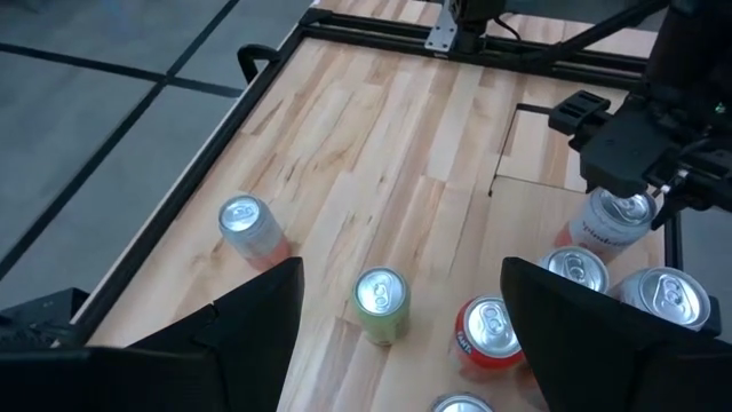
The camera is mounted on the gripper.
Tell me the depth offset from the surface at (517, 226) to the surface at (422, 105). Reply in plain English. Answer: Behind the surface at (517, 226), at a greater camera distance, sits the surface at (422, 105), by 20cm.
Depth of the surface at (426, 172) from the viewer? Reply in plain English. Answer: From the viewpoint of this photo, the surface at (426, 172) is 63cm away.
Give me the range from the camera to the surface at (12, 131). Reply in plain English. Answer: The surface at (12, 131) lies at roughly 194cm from the camera.
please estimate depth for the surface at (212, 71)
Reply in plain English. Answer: The distance between the camera and the surface at (212, 71) comes out to 208cm.
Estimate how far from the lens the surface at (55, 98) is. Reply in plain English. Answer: From the lens, the surface at (55, 98) is about 205cm away.
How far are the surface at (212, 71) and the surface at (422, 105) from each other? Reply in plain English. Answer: A string stretched from the surface at (212, 71) to the surface at (422, 105) would measure 179cm.
